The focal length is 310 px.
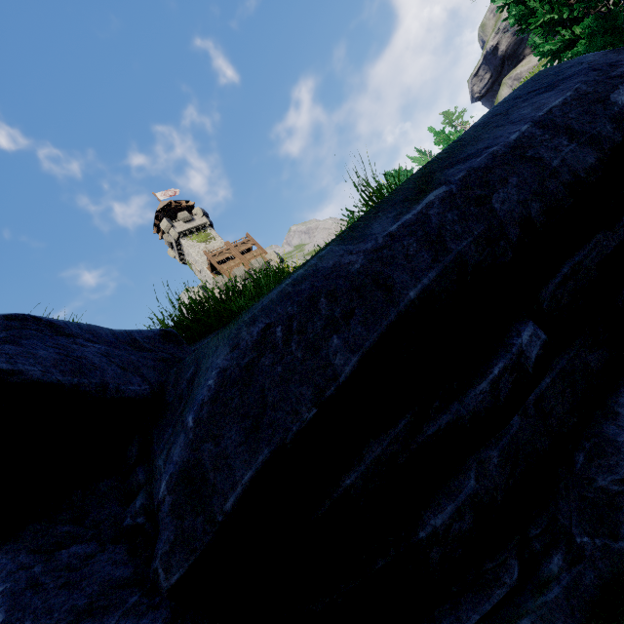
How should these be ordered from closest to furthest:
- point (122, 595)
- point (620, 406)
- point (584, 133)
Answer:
point (122, 595) → point (584, 133) → point (620, 406)

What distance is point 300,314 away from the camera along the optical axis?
176 cm

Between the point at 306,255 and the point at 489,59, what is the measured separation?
57.8 meters

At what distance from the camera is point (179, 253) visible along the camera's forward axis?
150 ft

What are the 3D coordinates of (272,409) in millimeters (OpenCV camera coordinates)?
(-206, 512, 1629)

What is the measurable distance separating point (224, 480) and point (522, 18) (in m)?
14.1

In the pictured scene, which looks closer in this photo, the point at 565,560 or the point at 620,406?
the point at 565,560

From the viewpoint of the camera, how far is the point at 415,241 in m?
1.79

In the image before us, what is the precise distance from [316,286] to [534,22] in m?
12.7

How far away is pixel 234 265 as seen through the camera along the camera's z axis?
3838 centimetres

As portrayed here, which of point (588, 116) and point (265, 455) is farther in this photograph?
point (588, 116)

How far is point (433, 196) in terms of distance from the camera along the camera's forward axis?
1947mm

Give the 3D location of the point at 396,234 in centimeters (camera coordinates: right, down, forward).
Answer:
(50, -46, 185)

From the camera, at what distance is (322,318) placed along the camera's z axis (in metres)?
1.71

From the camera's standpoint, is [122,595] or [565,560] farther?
[565,560]

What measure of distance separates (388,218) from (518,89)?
2.46 meters

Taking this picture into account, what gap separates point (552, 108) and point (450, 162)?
2.57 feet

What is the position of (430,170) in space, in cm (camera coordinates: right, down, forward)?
(91, -109, 240)

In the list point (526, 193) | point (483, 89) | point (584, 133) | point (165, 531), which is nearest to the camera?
point (165, 531)

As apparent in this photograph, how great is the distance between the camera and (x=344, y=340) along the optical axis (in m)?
1.64

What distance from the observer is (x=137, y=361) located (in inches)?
99.3

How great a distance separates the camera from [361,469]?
1793 mm

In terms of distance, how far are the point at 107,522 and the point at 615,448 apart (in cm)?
352
